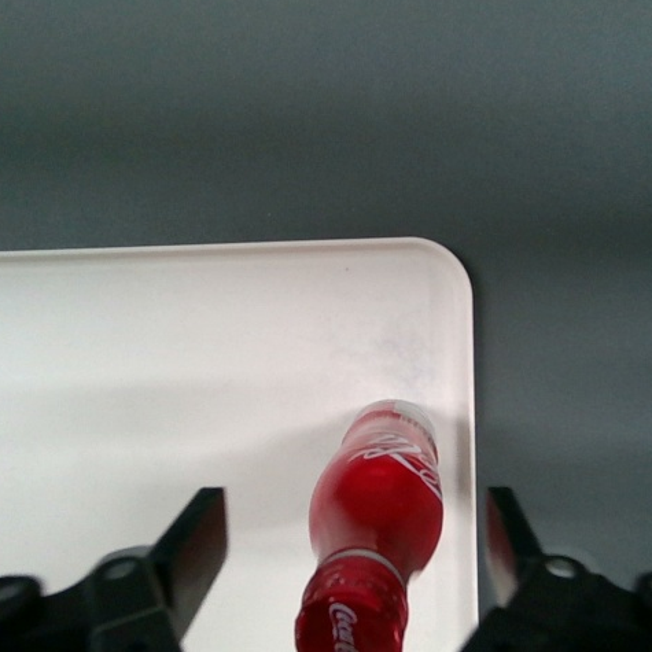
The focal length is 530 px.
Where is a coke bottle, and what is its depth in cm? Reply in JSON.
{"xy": [380, 520], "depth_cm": 17.1}
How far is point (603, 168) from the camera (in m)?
0.303
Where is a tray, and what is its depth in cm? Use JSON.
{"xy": [143, 391], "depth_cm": 31.8}
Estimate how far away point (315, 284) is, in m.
0.311
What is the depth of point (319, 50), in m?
0.308
